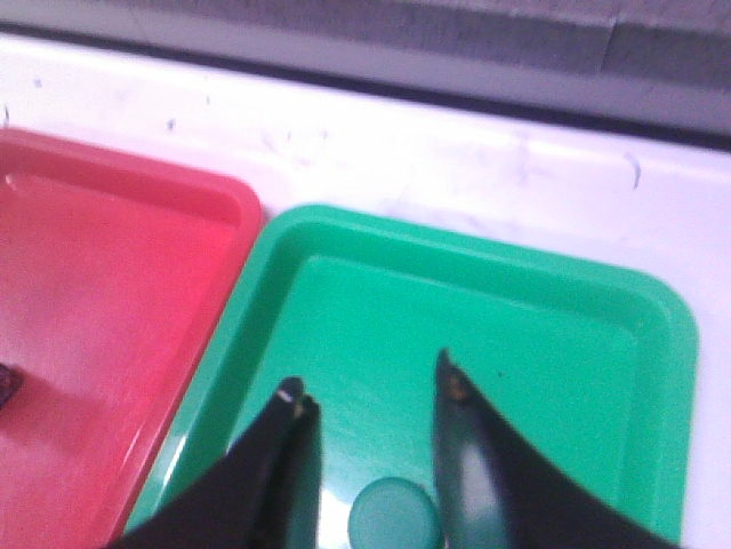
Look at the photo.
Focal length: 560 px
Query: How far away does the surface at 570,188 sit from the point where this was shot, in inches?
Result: Roughly 14.9 inches
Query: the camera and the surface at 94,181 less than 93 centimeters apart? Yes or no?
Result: Yes
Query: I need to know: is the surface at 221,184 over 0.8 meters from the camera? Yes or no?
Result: No
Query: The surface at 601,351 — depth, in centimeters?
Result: Roughly 32.5 centimeters
